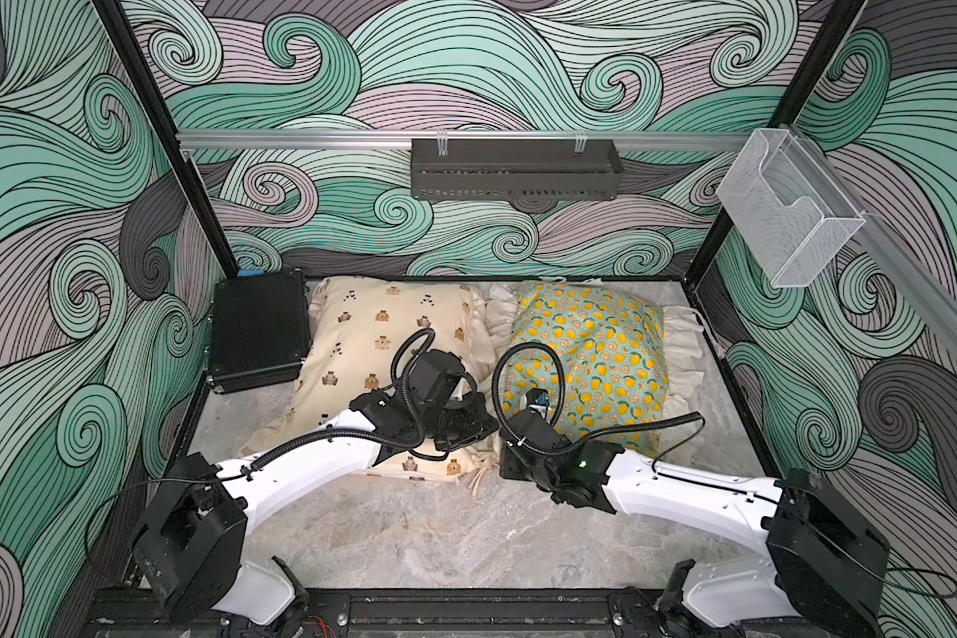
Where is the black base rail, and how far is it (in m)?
(328, 621), 0.740 m
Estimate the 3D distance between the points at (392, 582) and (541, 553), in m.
0.26
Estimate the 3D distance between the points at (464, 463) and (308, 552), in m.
0.30
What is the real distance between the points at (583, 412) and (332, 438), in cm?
57.9
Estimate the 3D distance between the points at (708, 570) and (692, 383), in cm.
46.1
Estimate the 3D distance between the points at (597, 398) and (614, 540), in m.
0.26
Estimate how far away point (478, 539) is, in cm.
83.2
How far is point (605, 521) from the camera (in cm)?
85.0
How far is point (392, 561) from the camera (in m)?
0.81
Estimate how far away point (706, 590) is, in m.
0.60
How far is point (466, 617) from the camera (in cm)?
76.1
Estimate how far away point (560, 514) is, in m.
0.86
